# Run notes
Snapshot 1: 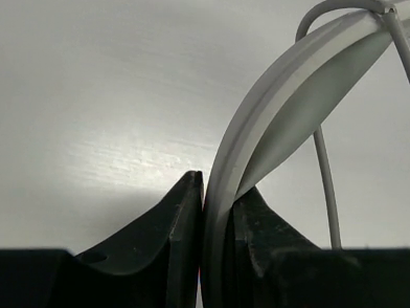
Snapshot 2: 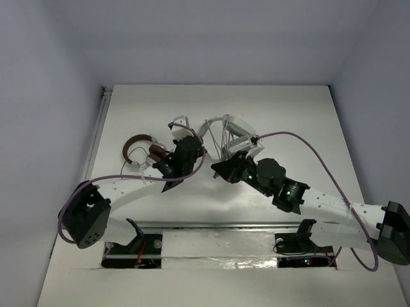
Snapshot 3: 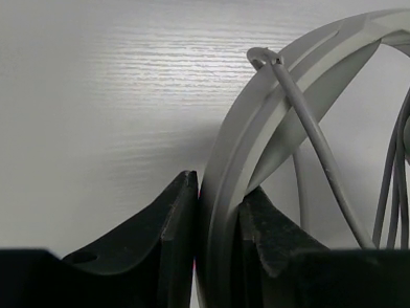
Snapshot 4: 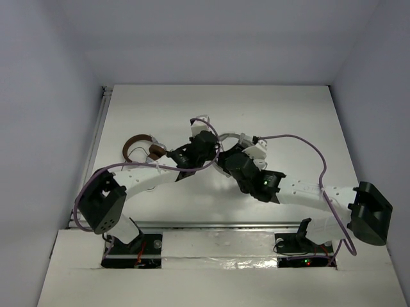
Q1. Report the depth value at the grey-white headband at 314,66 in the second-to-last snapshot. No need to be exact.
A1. Roughly 0.12 meters from the viewpoint.

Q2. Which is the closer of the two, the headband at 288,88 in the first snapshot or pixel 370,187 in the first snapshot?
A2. The headband at 288,88 in the first snapshot, I think.

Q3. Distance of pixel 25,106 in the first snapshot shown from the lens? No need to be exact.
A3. Close to 0.28 meters.

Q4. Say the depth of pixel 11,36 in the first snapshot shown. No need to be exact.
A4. I'd say 0.29 meters.

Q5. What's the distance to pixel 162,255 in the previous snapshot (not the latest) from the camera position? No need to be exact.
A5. Around 0.08 meters.

